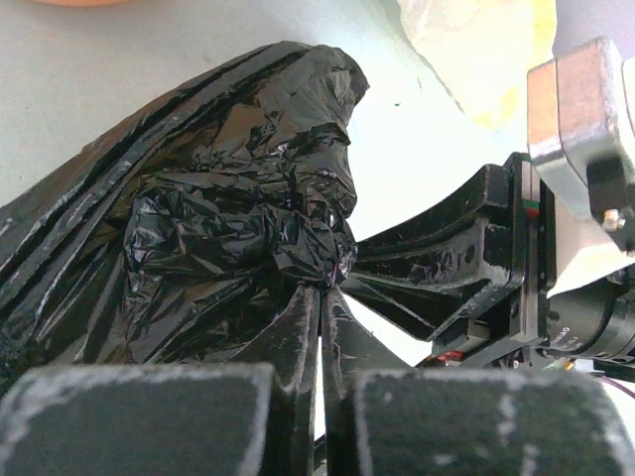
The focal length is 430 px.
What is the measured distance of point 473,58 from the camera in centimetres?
44.0

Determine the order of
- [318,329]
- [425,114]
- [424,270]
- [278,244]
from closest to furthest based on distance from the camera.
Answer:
[318,329], [278,244], [424,270], [425,114]

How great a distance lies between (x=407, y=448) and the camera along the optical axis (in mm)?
30

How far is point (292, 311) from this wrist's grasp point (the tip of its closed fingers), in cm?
4.0

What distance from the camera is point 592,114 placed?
0.10 m

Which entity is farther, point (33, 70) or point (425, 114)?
point (425, 114)

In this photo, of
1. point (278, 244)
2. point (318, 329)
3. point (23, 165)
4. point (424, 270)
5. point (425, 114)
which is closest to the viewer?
point (318, 329)

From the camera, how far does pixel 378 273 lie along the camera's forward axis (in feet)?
0.70

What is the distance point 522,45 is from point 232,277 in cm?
42.8

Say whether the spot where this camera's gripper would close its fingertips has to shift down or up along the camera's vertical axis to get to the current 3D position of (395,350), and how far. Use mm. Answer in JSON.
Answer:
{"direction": "down", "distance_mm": 89}

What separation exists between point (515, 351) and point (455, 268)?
0.05 meters

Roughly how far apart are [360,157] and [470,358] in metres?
0.25

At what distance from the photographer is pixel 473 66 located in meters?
0.44

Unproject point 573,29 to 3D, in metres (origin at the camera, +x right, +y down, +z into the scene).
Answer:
(0.383, -0.312, 0.623)

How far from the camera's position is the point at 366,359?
8.0 cm

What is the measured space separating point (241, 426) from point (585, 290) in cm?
17.9

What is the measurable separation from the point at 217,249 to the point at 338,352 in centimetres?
8.8

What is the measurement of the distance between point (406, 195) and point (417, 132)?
0.246ft

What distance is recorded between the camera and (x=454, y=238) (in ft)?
0.59

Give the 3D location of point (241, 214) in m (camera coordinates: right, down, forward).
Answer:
(-0.028, -0.009, 0.160)

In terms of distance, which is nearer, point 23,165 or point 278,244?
point 278,244

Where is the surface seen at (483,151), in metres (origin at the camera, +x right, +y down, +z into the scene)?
(0.203, -0.106, 0.514)

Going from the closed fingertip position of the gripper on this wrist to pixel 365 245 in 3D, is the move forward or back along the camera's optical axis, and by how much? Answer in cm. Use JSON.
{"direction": "forward", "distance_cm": 7.4}

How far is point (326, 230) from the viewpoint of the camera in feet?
0.50

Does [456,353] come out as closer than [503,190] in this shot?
No

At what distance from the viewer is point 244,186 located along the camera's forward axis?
0.534ft

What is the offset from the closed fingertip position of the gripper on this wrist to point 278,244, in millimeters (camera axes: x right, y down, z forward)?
(-16, -16, 3)
